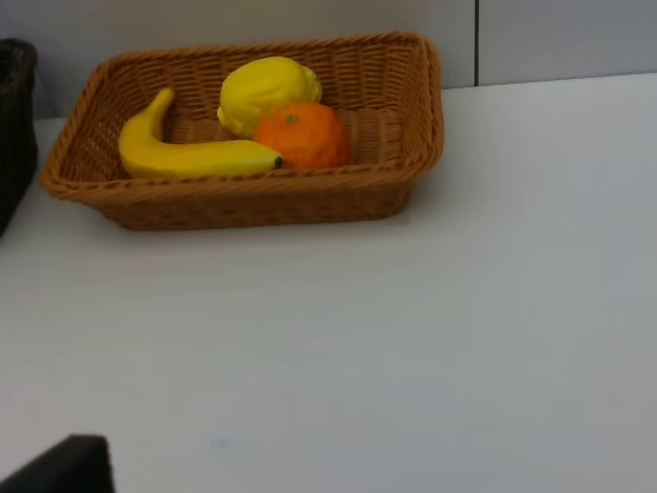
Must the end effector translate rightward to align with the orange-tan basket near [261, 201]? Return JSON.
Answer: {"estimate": false}
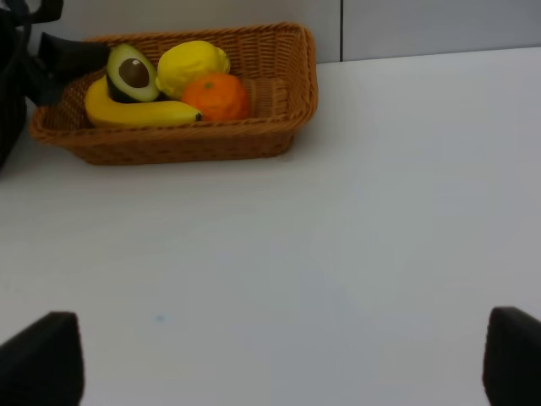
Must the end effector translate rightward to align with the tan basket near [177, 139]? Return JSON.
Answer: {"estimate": false}
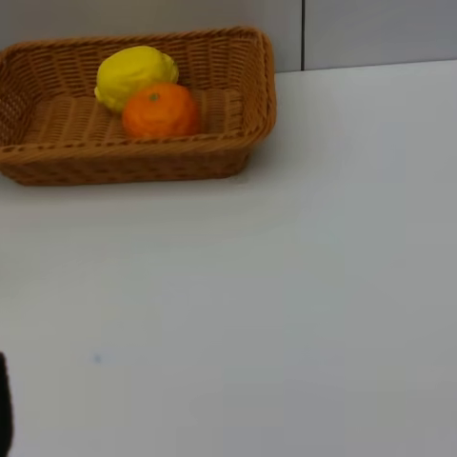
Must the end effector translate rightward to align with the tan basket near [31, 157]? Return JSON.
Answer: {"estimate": false}
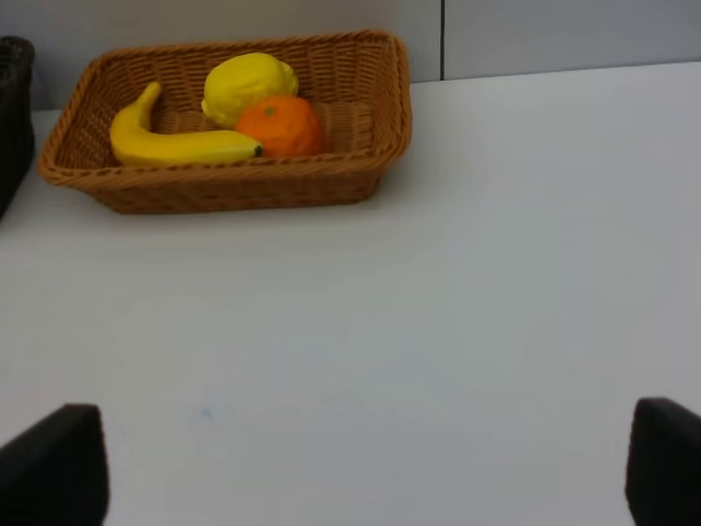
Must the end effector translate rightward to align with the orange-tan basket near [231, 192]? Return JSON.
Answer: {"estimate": false}
